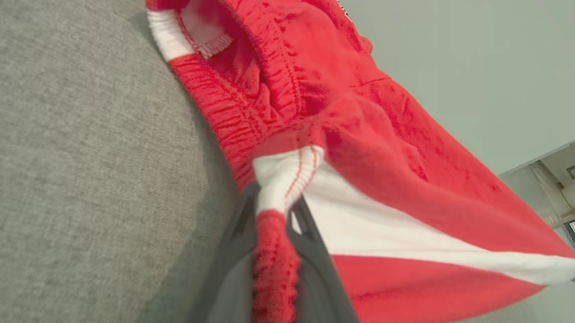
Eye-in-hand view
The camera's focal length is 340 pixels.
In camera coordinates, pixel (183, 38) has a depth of 14.0 cm.
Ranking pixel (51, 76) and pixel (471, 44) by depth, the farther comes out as pixel (471, 44).
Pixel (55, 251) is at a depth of 7.9 cm.
